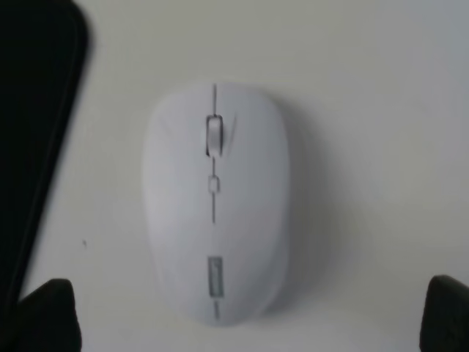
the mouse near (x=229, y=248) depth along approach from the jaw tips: 6.3 cm
